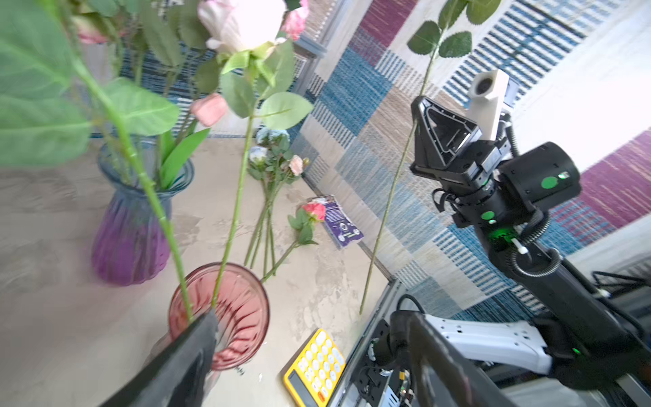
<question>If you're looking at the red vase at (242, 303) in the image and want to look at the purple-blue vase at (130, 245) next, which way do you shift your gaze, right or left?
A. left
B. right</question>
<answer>A</answer>
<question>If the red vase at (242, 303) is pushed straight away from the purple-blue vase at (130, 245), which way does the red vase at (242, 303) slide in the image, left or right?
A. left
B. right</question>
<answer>B</answer>
